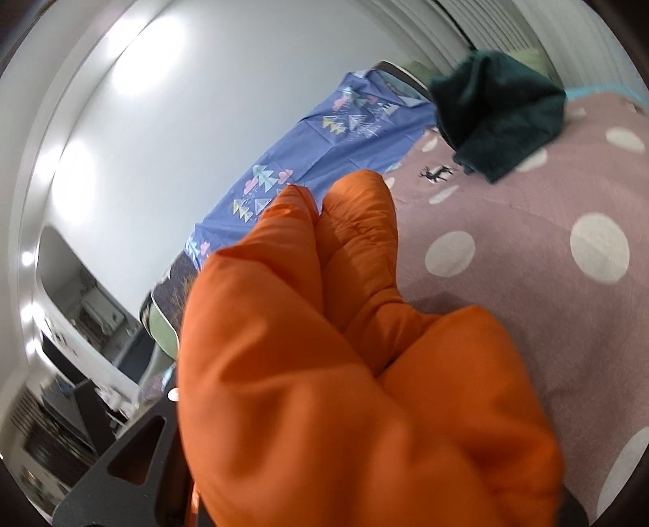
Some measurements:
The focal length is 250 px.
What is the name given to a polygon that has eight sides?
A polygon with eight sides is called an octagon.

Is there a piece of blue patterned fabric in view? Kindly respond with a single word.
Yes

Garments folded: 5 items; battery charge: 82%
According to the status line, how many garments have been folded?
5 items

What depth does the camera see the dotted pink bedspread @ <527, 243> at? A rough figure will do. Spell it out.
eighteen centimetres

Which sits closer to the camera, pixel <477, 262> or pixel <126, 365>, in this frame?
pixel <477, 262>

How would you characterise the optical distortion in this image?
Strong, fisheye-like curvature

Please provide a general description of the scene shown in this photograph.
The photograph is a wide-angle view in which a padded orange gripper or mitt occupies the foreground. Beyond it lies a bed-like surface with a spotted cover, a patterned blue fabric and a crumpled dark green cloth. A pale wall with bright reflections curves along the left side, with more of the room visible at the lower left.

